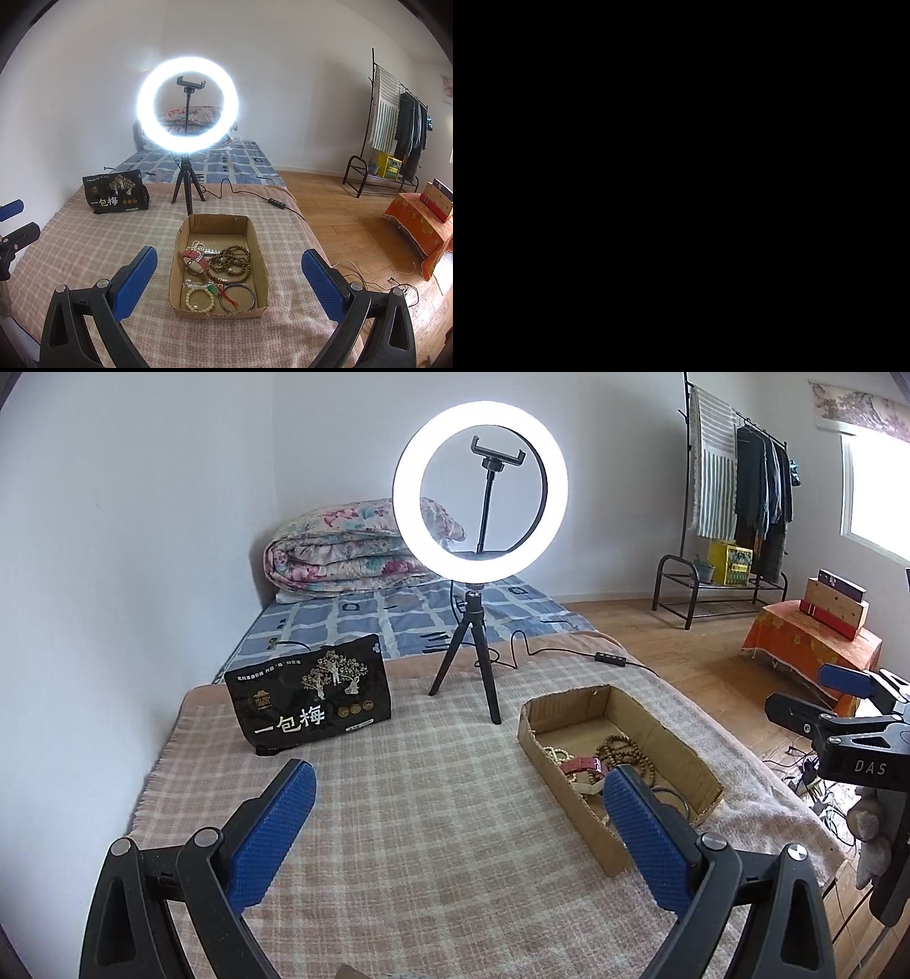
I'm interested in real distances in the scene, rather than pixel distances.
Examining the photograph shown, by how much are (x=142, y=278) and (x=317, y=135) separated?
6.801 ft

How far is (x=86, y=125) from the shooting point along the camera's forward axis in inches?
23.75

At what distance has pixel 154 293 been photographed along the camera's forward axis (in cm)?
30.3

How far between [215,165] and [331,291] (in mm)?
987

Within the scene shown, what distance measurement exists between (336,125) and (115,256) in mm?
2233

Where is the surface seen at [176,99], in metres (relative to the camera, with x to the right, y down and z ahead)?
(-0.515, -0.963, 1.483)

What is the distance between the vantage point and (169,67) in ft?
1.032

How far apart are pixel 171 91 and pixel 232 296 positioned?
1.773 m

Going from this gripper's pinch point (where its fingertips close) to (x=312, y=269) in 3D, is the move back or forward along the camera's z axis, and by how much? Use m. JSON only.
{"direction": "back", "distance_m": 0.039}

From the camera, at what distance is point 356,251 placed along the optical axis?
0.835 metres

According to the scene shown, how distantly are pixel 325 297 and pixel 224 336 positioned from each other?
0.872 ft

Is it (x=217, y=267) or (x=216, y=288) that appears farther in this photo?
(x=217, y=267)

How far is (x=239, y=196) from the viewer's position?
67.8cm

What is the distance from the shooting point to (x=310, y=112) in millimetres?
1578

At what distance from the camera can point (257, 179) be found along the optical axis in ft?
2.857

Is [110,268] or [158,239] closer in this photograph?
[110,268]

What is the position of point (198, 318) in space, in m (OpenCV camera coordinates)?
(-0.052, 0.220, 0.256)

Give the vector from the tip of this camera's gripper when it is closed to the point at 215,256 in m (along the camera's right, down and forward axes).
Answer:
(-0.031, 0.104, 0.262)

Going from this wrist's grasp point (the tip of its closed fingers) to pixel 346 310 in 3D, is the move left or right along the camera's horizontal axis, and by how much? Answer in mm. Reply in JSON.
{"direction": "right", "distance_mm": 52}

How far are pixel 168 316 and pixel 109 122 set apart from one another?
3.476ft

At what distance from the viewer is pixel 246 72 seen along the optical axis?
1386mm

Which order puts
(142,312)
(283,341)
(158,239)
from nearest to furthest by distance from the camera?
(283,341) < (142,312) < (158,239)

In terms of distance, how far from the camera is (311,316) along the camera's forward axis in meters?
0.265

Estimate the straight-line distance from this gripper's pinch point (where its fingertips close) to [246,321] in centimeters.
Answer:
24.1

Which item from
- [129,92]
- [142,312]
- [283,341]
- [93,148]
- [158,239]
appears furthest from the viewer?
[129,92]

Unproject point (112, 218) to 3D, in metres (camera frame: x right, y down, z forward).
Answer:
(-0.392, 0.074, 0.496)

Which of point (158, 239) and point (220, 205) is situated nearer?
point (158, 239)
